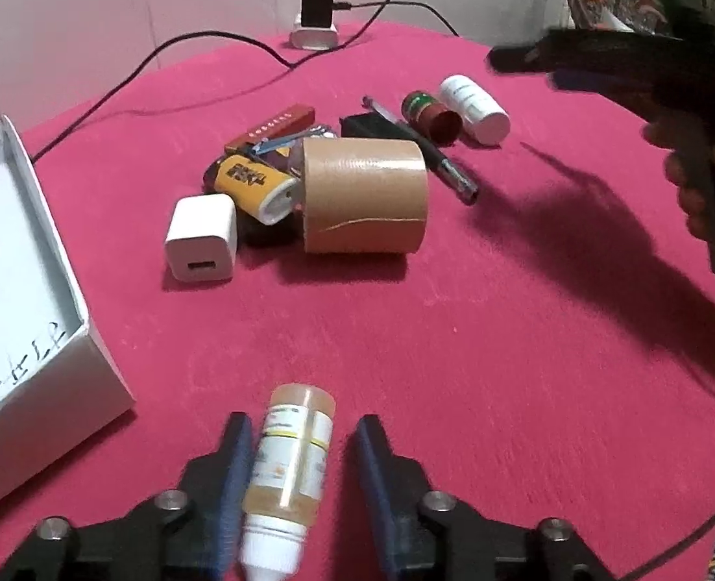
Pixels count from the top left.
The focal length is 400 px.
How much distance separates the camera from the small amber bottle seen at 288,479 (mm)? Roughly is fine. 96 millimeters
Let me know how far beyond the open white box seen at 48,219 the black charger seen at 316,12 sits along the viewing direction. In mm, please. Roughly is fine. 289 millimeters
does the camera sit more than 30 millimeters from the spot at pixel 159,552
(yes/no) yes
Estimate the distance between the camera and the spot at pixel 2,538. In mm, please. Roughly is fine. 74 millimeters
depth check: the spot at pixel 436,249 beyond the spot at pixel 542,494? (yes/no) yes
The spot at pixel 52,145 is it farther from camera than the spot at pixel 272,206? (yes/no) yes
Is the spot at pixel 530,341 out past 230 millimeters from the camera? (yes/no) no
